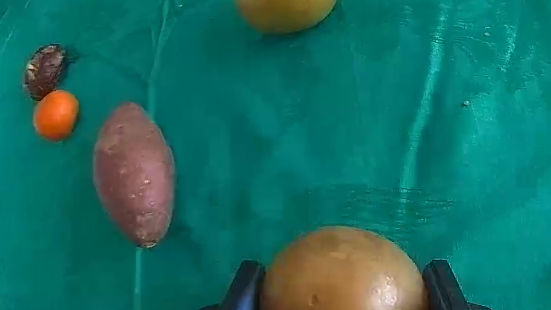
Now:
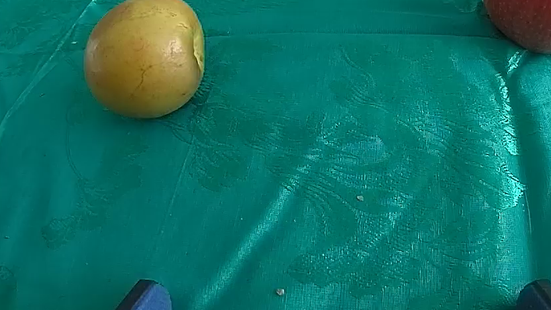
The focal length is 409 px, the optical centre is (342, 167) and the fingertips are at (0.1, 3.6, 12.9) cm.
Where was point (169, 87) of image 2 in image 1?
out of view
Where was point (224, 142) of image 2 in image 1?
[371, 28]
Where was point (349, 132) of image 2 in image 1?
out of view
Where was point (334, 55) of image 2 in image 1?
out of view
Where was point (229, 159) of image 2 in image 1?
[382, 37]
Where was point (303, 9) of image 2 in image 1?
out of view
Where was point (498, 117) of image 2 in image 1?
out of view
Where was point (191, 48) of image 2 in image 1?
out of view
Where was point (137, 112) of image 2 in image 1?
[301, 25]
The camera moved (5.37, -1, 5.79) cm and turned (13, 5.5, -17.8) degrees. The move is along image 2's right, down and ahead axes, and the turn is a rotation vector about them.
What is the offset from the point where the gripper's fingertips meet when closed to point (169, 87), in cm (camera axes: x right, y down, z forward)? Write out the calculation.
Match in image 1: out of view, so can't triangulate
Depth ≈ 13.7 cm
Right of the camera ≈ -6.3 cm
Down from the camera ≈ -2.9 cm
From the fingertips = (right, down, depth) - fingertips = (-6.3, -2.9, 13.7) - (0.1, 3.6, 12.9) = (-6.4, -6.5, 0.8) cm
Would the fingertips close on that exact spot? no
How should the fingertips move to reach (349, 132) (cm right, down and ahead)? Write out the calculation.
Match in image 1: out of view, so can't triangulate
Depth ≈ 14.9 cm
Right of the camera = (x - centre x) * depth / focal length = (349 - 342) * 14.9 / 409 = 0.3 cm
Down from the camera = (y - centre y) * depth / focal length = (132 - 167) * 14.9 / 409 = -1.3 cm
From the fingertips = (right, down, depth) - fingertips = (0.3, -1.3, 14.9) - (0.1, 3.6, 12.9) = (0.2, -4.9, 2.0) cm
Would the fingertips close on that exact spot? no
